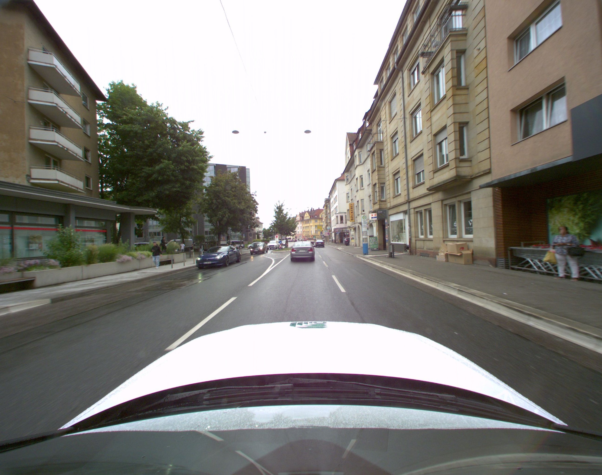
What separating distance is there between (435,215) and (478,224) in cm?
345

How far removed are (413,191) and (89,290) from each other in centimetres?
1831

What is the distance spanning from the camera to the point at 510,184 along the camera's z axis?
839 centimetres

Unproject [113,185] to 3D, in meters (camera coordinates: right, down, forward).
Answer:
(-21.86, -5.77, 25.74)

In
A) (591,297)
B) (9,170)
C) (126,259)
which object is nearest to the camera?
(591,297)

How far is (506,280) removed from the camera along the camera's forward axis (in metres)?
6.85

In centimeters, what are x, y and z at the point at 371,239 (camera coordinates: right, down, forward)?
(725, 40, 2461)

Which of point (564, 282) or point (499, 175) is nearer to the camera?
point (564, 282)

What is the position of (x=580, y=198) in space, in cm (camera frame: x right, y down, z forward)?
(866, -118, 707)

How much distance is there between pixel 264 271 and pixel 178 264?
1078cm

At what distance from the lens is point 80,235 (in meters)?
11.8

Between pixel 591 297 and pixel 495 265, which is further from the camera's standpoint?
pixel 495 265

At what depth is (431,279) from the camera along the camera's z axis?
7.62 metres

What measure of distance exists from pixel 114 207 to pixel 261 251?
15.0 metres

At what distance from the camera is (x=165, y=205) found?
27.2 m

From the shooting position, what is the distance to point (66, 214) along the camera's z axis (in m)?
14.6

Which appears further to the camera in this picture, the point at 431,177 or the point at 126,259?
the point at 126,259

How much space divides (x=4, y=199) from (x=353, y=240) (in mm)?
36085

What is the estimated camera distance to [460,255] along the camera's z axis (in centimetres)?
1057

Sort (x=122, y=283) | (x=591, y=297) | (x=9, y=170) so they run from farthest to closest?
(x=9, y=170) > (x=122, y=283) > (x=591, y=297)

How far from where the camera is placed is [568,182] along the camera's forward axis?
24.2 ft

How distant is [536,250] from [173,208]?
31778 millimetres

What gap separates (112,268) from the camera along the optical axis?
1311cm
